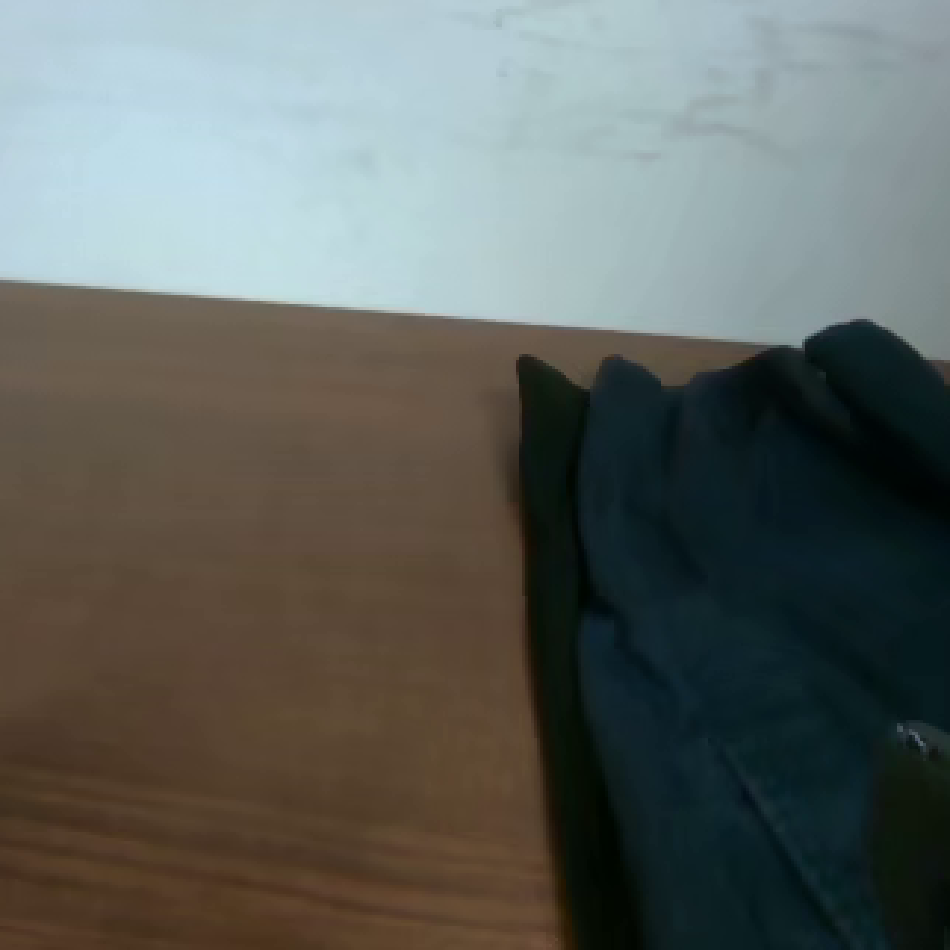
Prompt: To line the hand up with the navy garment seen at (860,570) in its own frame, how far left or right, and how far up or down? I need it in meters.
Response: right by 0.179 meters and down by 0.148 meters

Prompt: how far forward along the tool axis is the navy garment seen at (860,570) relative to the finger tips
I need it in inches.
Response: ~10.1 inches

